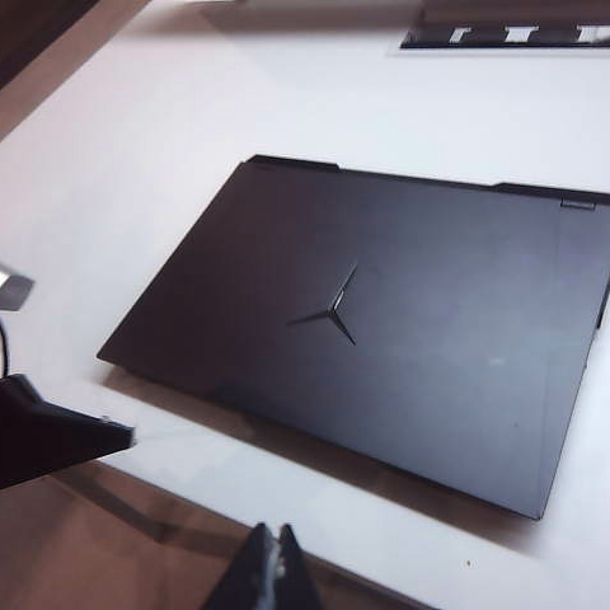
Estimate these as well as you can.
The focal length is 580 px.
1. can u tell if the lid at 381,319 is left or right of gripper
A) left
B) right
B
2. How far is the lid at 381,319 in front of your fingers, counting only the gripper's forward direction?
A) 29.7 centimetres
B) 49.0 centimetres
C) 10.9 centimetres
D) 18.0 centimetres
A
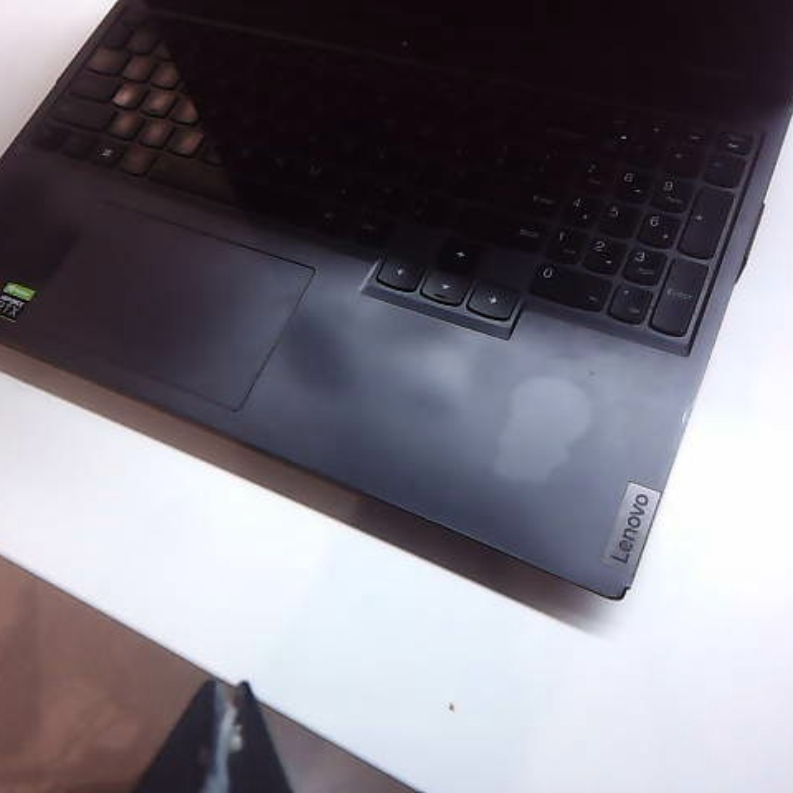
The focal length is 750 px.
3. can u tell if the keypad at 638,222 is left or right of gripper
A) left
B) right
B
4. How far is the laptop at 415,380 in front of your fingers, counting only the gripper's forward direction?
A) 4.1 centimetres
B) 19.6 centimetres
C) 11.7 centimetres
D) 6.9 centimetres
B
